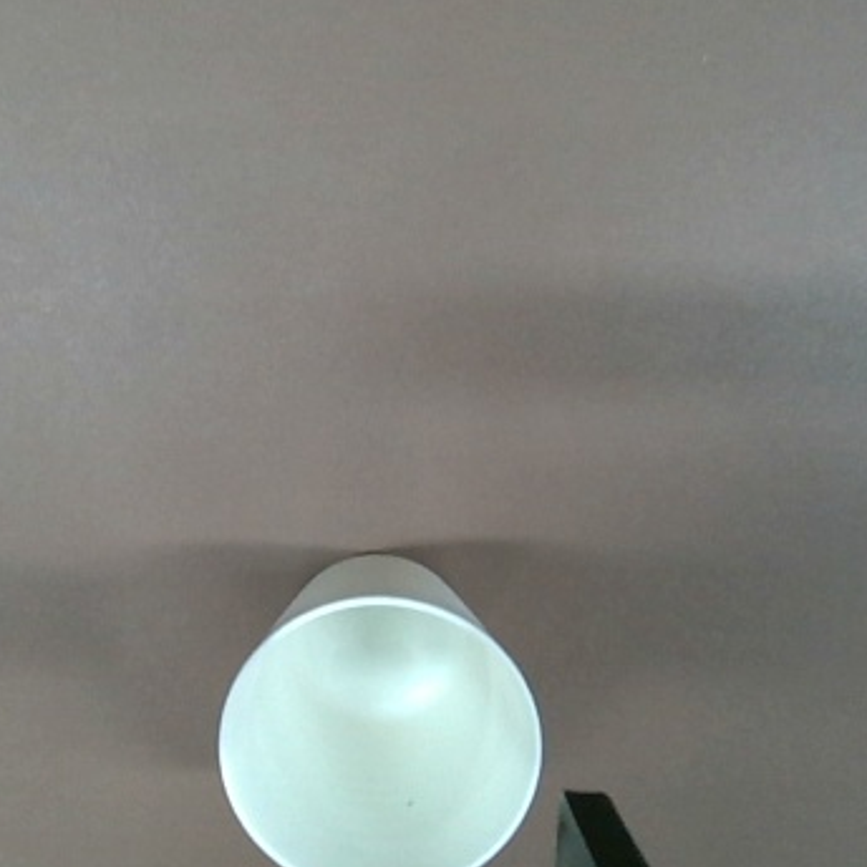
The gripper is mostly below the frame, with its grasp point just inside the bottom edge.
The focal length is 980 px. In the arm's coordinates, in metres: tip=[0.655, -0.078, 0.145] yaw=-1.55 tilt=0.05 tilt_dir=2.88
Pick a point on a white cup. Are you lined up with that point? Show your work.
White cup: pixel (381, 727)
Going straight down, the gripper lands at: (305, 605)
Error right in the image ≈ 0.023 m
Error up in the image ≈ -0.038 m
Image right, in the arm's axes = (cos(yaw), sin(yaw)) = (cos(-1.55), sin(-1.55)) = (0.021, -1.000)
Image up, in the arm's axes = (-sin(yaw), cos(yaw)) = (1.000, 0.021)
Move = error right × image right + error up × image up = 0.023 × (0.021, -1.000) + (-0.038) × (1.000, 0.021) = (-0.038, -0.024) m
Target = tip + move = (0.655, -0.078) + (-0.038, -0.024) = (0.617, -0.102) m
Distance to move = √((-0.038)² + (-0.024)²) = 0.045 m
Lined up (within 0.02 m)? 0.045 ≥ 0.02, so no
